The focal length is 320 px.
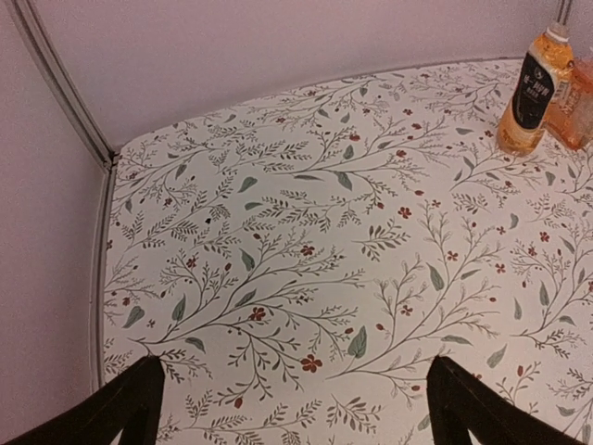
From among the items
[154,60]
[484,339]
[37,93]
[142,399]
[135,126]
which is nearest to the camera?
[142,399]

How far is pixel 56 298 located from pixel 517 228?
590 mm

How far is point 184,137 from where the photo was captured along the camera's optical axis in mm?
510

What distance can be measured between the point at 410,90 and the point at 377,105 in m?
0.09

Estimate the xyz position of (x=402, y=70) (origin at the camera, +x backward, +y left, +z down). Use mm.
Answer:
(-568, -221, -299)

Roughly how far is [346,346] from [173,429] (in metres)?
0.19

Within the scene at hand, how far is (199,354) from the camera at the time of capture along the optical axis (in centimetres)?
29.6

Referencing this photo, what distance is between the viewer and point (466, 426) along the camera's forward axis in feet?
0.22

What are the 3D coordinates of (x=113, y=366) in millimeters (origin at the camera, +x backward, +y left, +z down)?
(-291, 204, 168)

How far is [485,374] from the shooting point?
0.25 meters

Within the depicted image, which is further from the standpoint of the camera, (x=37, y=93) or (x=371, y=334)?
(x=37, y=93)

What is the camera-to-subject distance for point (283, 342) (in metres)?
0.30

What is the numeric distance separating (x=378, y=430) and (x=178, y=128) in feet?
1.78

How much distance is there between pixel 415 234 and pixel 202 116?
0.42 meters

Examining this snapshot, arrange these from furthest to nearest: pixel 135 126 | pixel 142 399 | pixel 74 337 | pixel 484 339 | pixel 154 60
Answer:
pixel 135 126 > pixel 154 60 > pixel 74 337 > pixel 484 339 > pixel 142 399

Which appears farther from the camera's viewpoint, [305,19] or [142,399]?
[305,19]

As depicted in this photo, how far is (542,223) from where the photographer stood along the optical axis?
0.33 metres

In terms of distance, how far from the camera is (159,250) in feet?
1.24

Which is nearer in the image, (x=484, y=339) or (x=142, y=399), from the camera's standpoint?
(x=142, y=399)

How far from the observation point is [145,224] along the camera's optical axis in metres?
0.41

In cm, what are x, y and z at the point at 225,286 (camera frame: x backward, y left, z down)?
(-34.0, 7.5, 7.6)

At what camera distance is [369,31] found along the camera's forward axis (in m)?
0.52

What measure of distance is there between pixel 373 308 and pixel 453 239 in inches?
5.09
